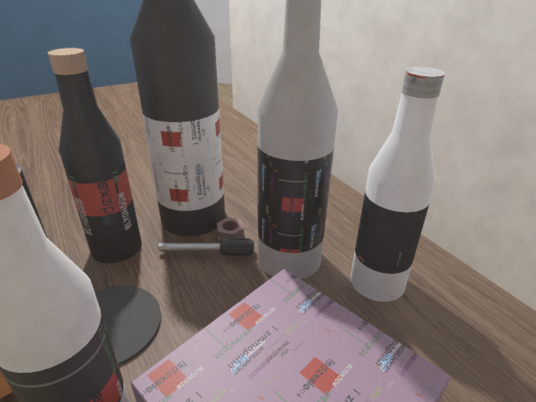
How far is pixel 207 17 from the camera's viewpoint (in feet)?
10.465

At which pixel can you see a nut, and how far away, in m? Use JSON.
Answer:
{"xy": [229, 226], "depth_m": 0.504}

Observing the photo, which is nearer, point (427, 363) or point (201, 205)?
point (427, 363)

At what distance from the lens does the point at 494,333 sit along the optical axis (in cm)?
37.6

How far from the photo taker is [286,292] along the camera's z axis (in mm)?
356

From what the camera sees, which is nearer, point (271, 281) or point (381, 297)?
point (271, 281)

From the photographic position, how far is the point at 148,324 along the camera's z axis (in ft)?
1.232

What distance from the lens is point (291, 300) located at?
0.349 m

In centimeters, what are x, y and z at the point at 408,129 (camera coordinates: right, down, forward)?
(11.7, -6.0, 32.2)

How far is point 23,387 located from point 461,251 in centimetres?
64.0

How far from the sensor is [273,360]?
0.297m

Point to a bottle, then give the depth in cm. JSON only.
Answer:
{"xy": [398, 192], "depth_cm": 33.8}

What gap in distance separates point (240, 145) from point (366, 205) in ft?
1.333

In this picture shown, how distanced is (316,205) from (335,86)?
0.508m

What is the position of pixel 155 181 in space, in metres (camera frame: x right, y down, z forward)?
(-0.139, -0.024, 0.476)

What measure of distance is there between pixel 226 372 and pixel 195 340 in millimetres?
39

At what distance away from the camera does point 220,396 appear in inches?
10.74

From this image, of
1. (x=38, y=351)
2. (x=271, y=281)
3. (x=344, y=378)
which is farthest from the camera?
(x=271, y=281)

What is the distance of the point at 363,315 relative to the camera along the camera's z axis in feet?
1.291
